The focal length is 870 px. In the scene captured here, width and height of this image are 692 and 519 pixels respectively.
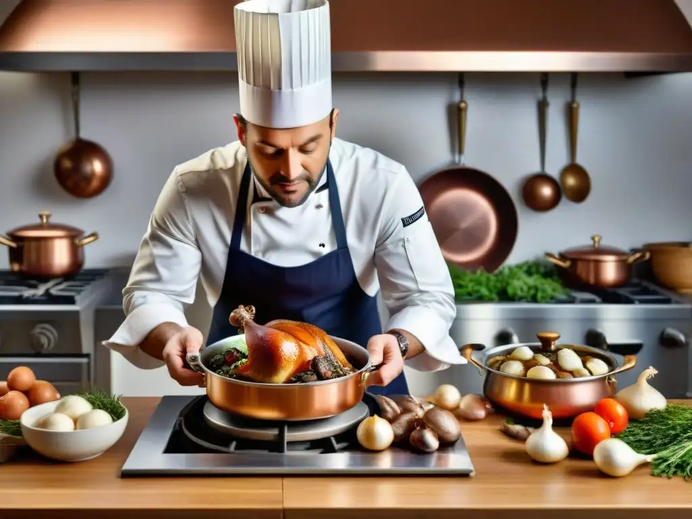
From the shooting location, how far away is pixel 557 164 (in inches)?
132

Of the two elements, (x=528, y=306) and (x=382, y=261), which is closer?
(x=382, y=261)

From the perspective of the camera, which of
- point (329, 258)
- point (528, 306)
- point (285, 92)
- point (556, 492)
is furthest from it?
point (528, 306)

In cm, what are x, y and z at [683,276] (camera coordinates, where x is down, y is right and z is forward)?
(6, 122, 315)

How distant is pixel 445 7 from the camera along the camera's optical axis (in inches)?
109

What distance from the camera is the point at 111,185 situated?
3.31 m

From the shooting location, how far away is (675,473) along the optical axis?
142 centimetres

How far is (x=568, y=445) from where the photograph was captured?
60.8 inches

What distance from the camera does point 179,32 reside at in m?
2.71

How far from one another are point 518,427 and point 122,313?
67.8 inches

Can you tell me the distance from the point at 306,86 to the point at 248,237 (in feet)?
1.57

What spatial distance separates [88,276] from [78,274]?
0.14 ft

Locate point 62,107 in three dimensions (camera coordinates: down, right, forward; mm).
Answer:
(-568, -1061, 3256)

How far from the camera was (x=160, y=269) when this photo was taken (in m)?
2.08

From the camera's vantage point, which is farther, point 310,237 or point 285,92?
point 310,237

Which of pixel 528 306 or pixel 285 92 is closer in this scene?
pixel 285 92

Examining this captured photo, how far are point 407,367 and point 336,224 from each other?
1.03m

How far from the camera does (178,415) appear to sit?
65.4 inches

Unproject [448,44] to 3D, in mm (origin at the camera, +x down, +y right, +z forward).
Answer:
(-666, 317, 2693)

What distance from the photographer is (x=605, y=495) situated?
135 centimetres

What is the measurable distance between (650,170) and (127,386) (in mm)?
2126

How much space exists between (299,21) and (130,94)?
1709 millimetres

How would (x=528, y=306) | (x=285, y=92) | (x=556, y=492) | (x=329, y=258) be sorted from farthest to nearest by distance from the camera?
1. (x=528, y=306)
2. (x=329, y=258)
3. (x=285, y=92)
4. (x=556, y=492)
